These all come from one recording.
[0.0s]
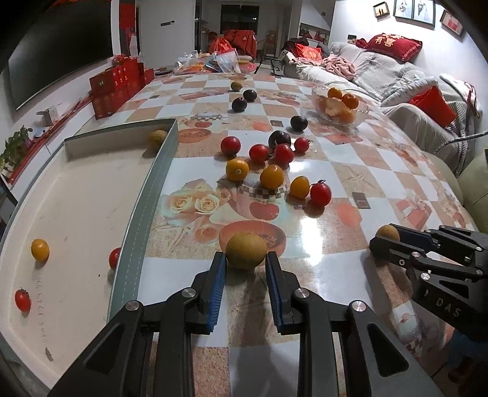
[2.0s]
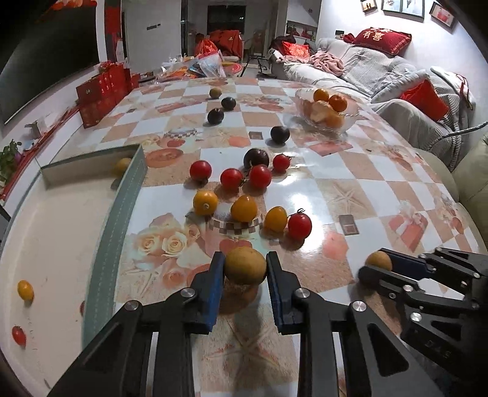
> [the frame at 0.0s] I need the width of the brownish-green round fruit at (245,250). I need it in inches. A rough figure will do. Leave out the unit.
1
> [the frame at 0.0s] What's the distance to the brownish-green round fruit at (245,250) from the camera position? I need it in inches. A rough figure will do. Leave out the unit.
4
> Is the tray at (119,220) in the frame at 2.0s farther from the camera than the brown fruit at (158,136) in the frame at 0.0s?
no
